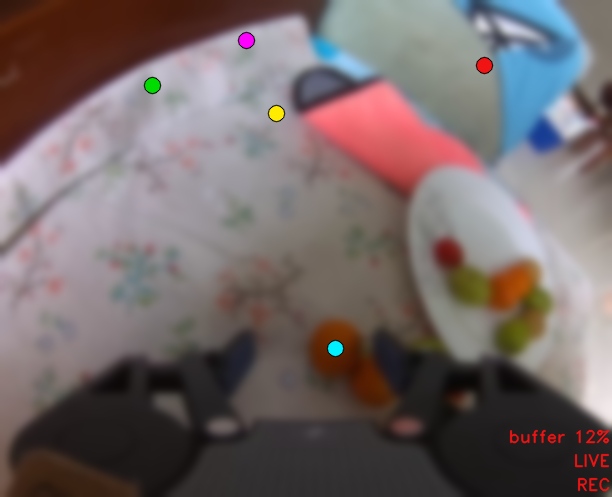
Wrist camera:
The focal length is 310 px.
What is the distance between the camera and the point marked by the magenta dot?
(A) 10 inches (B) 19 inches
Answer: A
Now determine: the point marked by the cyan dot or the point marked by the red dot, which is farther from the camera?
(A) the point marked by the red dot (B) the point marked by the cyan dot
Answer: A
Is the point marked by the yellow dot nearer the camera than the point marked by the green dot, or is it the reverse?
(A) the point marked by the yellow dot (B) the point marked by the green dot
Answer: B
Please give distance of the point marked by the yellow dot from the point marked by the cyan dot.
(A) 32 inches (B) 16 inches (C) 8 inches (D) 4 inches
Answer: C
